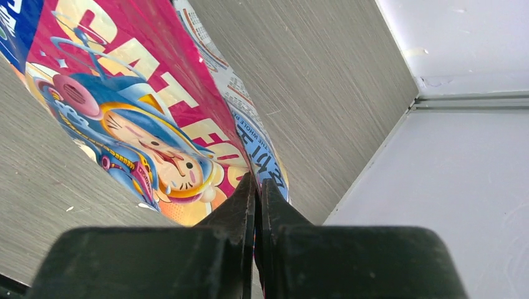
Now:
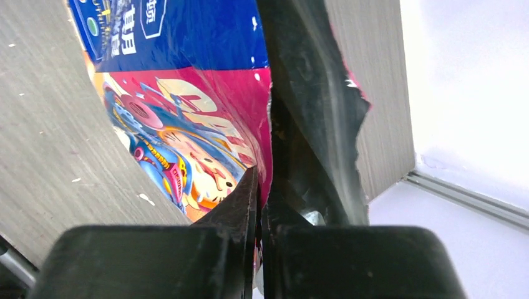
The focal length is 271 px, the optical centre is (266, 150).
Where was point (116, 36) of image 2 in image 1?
out of view
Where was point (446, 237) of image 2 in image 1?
[474, 149]
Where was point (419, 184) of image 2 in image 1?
[430, 108]
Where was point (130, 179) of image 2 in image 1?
[122, 192]
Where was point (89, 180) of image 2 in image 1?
[83, 205]
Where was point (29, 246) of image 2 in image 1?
hidden
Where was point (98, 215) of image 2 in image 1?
hidden
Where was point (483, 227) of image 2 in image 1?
[512, 125]
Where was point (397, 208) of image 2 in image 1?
[414, 140]
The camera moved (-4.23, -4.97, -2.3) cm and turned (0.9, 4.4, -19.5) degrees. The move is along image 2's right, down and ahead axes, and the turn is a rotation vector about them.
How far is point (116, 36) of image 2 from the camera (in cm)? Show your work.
In image 1: out of view, so can't triangulate
Depth by eye ≈ 15.4 cm
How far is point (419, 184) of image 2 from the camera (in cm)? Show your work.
In image 1: (430, 108)
Lens distortion: small
Corrected for the turn = (430, 108) rotated by (-0.9, -4.4, 19.5) degrees = (407, 165)
Disparity in y = 165 - 184 = -19 px
Pixels from centre = 165 - 150 = 15 px
Depth = (focal length · move down - pixels from centre · move ahead) / disparity = (271 · (-4.97) - 15 · (-2.3)) / (-19) = (-1346.87 - (-34.5)) / (-19) = -1312.37 / (-19) = 69.1 cm
